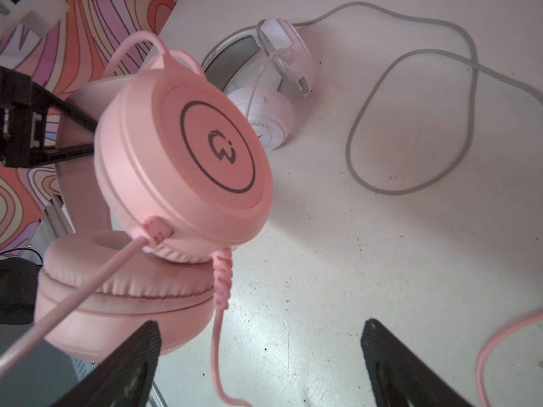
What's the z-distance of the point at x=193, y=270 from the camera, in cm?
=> 12.3 cm.
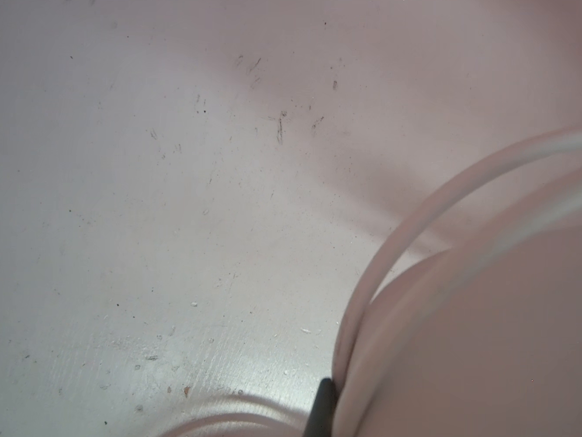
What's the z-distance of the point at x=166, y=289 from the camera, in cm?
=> 23.3 cm.
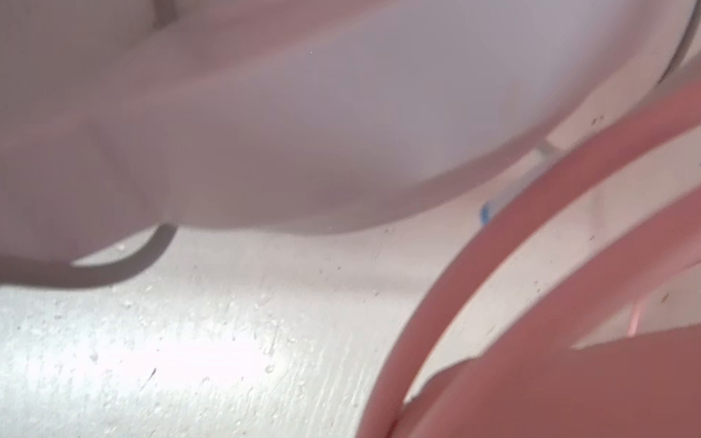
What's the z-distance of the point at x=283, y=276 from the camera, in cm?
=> 16.3 cm.
